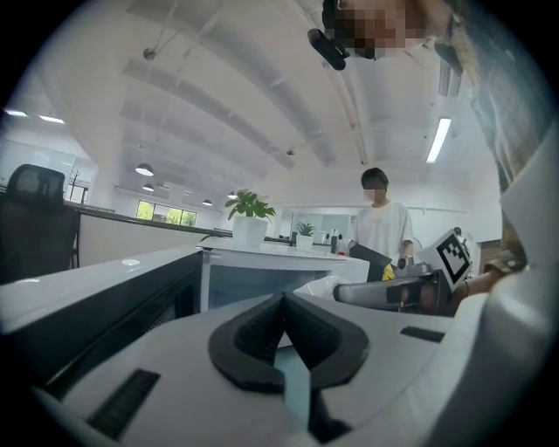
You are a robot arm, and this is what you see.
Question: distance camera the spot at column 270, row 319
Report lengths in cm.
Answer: 8.1 cm

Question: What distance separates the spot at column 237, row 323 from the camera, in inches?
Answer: 2.3 in

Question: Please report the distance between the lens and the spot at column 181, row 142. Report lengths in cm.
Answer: 286.2 cm

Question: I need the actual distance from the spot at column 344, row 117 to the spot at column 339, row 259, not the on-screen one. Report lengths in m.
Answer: 3.021 m

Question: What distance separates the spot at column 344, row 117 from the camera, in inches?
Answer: 80.2 in

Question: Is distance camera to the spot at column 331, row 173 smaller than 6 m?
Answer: yes

